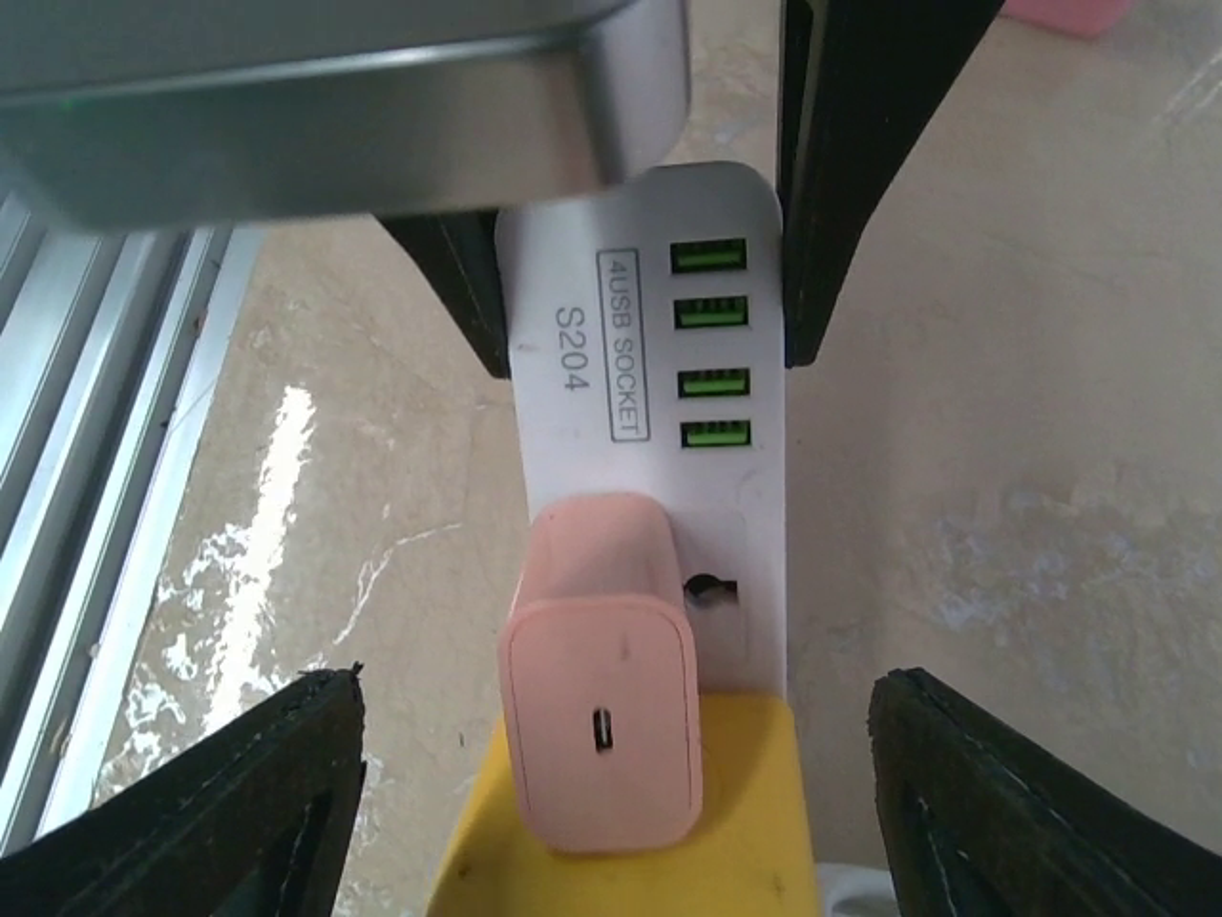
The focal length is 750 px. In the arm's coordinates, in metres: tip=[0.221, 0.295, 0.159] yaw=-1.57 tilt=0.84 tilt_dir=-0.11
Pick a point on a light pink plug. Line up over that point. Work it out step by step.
Light pink plug: pixel (600, 702)
Going straight down, the gripper lands at: (607, 718)
Offset right in the picture ≈ -0.001 m
Offset up in the picture ≈ 0.002 m
Picture right, in the arm's axes = (cos(yaw), sin(yaw)) = (cos(-1.57), sin(-1.57)) = (0.001, -1.000)
Picture up, in the arm's axes = (-sin(yaw), cos(yaw)) = (1.000, 0.001)
Move = offset right · picture right + offset up · picture up = -0.001 · (0.001, -1.000) + 0.002 · (1.000, 0.001) = (0.002, 0.001) m
Target = tip + move = (0.221, 0.295) + (0.002, 0.001) = (0.223, 0.296) m
Distance to move = √(0.002² + 0.001²) = 0.002 m
Lined up before the move (within 0.02 m)? 0.002 < 0.02, so yes
